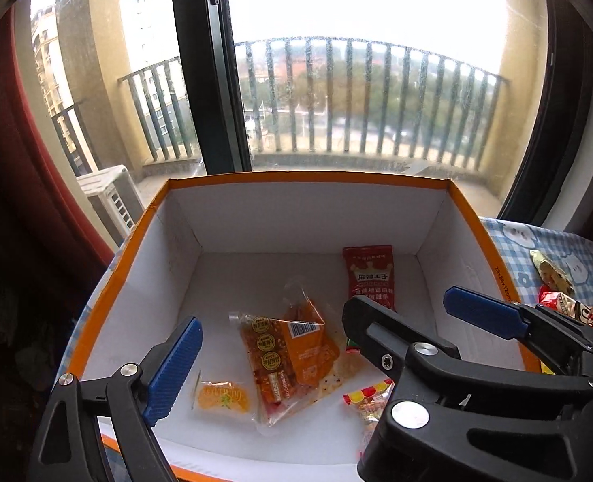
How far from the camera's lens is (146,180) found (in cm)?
194.2

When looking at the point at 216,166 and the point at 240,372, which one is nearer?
the point at 240,372

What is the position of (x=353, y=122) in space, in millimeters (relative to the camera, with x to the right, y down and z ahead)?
(120, -248, 472)

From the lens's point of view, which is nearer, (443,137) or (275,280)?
(275,280)

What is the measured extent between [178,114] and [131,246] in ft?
6.93

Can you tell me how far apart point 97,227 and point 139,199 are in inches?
19.03

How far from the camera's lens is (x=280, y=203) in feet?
0.79

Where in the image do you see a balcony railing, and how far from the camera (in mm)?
[369,99], 430 mm

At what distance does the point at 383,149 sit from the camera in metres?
0.51

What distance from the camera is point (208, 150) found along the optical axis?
45.8 centimetres

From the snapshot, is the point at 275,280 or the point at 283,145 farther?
the point at 283,145

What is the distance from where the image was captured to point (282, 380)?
0.545 feet

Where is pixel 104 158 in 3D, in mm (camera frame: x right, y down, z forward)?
(-1763, -789, 1715)

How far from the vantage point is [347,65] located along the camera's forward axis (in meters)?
0.38

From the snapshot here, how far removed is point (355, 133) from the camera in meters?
0.49

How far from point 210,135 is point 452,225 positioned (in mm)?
432

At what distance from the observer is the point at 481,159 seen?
46.4 cm

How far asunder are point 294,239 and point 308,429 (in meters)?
0.19

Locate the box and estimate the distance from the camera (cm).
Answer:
[308, 213], 24.7 cm
